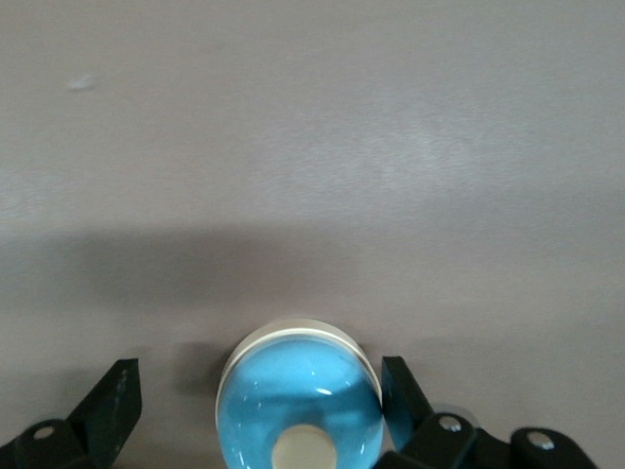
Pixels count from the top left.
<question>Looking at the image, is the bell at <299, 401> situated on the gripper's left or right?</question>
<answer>Right</answer>
